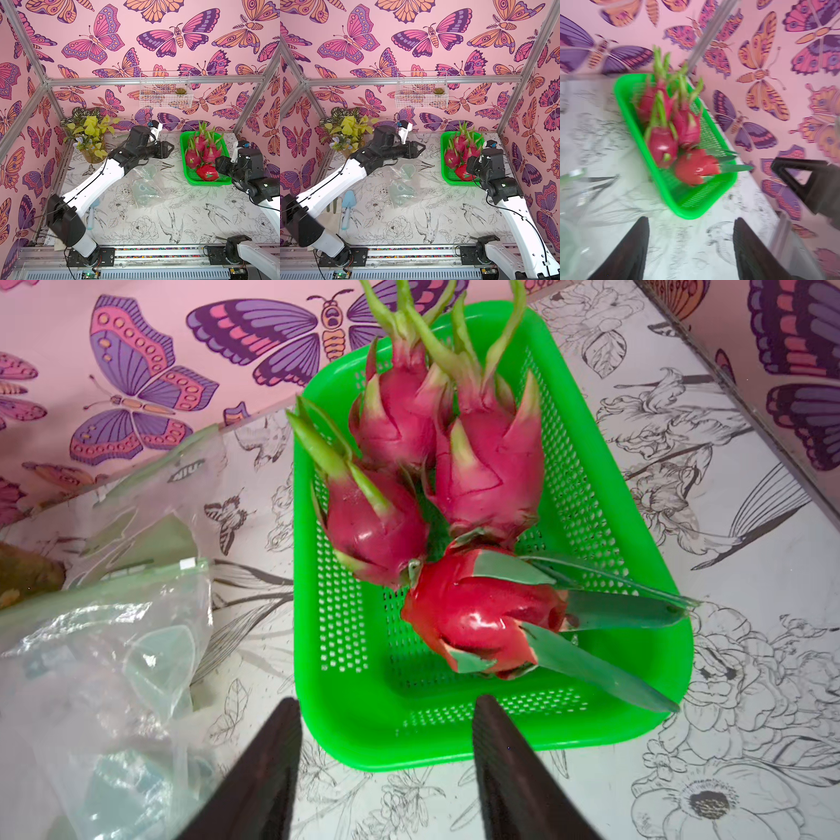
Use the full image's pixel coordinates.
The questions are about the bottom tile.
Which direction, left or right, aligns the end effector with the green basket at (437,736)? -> Should be right.
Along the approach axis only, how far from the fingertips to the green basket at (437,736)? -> Still 9.2 cm.
